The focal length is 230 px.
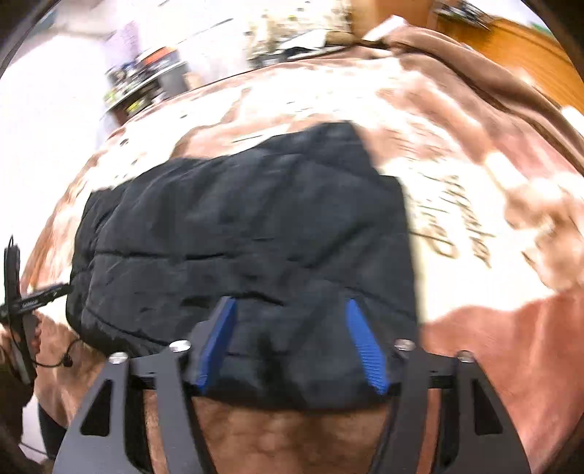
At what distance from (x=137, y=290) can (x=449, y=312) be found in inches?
10.91

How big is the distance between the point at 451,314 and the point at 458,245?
7.5 cm

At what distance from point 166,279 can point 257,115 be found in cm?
46.8

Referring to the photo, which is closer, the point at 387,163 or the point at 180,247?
the point at 180,247

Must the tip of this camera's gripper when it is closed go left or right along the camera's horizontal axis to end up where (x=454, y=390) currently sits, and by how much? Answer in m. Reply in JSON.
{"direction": "right", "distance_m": 0.054}

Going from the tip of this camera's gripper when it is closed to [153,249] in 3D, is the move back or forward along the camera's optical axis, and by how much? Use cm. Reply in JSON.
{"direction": "forward", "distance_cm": 4.7}

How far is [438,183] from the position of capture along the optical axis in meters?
0.230

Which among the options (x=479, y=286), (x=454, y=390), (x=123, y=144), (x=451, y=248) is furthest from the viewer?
(x=123, y=144)

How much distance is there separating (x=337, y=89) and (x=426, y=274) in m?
0.533

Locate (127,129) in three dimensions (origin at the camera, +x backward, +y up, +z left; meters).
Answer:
(-0.836, 0.603, 0.853)

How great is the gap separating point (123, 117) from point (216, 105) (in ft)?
5.437

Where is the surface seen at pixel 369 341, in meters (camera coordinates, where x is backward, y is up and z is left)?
(-0.081, -0.039, -0.032)

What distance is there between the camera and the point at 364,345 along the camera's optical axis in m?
0.084

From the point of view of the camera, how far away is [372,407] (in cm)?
13.7

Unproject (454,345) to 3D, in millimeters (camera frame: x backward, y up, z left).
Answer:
(-141, -87, -141)

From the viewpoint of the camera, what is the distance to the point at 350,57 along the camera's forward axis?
69.6 cm

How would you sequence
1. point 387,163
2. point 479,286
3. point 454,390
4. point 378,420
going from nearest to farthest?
point 454,390 < point 378,420 < point 479,286 < point 387,163

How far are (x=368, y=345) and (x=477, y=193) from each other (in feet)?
0.877

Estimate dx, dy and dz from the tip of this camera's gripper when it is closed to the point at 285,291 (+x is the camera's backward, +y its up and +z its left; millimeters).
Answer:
(-28, 4, 5)

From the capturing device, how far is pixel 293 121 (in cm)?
41.5

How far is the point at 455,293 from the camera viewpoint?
0.542 feet

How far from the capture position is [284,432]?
140 mm

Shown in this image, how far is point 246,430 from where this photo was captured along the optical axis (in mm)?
146

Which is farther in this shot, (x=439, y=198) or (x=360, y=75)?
(x=360, y=75)

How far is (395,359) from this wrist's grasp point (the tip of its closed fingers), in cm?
7.2

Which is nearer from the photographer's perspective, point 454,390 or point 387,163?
point 454,390

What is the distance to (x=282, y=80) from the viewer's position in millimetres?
635
